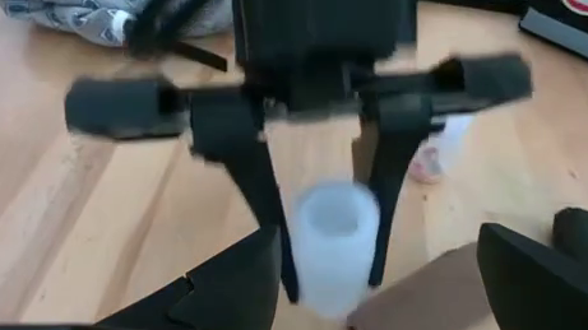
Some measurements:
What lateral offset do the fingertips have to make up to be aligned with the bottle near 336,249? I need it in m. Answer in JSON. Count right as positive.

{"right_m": -0.01}

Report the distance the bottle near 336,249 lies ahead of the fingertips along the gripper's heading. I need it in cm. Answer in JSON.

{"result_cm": 3}

